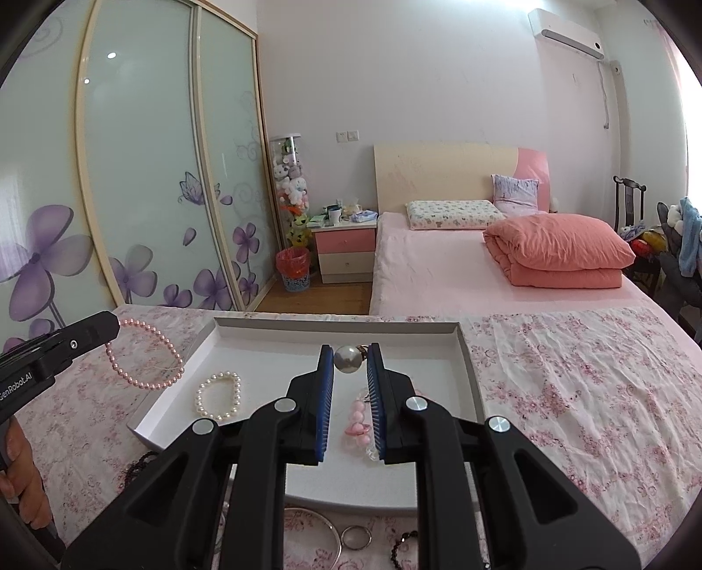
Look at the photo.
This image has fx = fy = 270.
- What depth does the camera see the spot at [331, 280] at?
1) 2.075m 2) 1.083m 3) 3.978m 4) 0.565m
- 1) 2.075m
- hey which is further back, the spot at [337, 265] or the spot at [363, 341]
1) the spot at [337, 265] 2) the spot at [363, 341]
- 1) the spot at [337, 265]
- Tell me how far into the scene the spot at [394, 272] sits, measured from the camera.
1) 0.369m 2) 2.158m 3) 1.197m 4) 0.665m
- 3) 1.197m
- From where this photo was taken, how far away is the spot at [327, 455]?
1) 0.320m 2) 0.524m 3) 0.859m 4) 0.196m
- 4) 0.196m
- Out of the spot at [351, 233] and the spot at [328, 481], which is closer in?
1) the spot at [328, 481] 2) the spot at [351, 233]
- 1) the spot at [328, 481]
